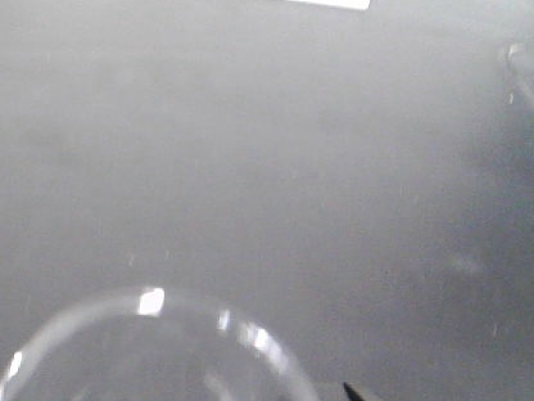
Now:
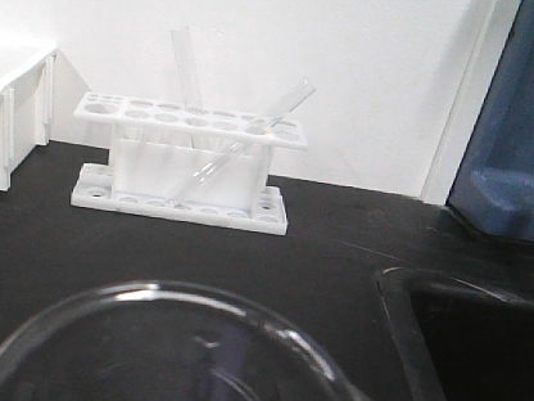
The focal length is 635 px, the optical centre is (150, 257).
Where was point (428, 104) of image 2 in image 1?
out of view
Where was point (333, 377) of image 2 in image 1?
on the gripper
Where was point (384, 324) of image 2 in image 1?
[529, 103]
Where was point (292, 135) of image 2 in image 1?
out of view
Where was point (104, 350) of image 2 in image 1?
moved
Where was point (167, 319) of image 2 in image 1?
moved
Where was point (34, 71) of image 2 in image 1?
out of view
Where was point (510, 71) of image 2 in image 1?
out of view
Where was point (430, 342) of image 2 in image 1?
out of view
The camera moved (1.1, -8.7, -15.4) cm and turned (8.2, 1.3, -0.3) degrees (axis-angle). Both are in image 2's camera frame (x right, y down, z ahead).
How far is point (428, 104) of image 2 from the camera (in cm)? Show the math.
Match in image 1: out of view, so can't triangulate
Depth by eye ≈ 70.9 cm
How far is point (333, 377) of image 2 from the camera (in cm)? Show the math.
Match in image 1: it moves with the camera, so can't triangulate
Depth by eye ≈ 10.6 cm
